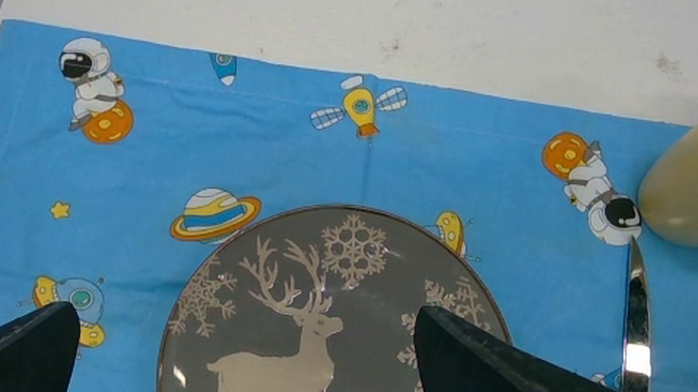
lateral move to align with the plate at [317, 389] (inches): 1.4 right
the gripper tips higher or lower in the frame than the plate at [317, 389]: higher
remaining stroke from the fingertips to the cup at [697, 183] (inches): 5.9
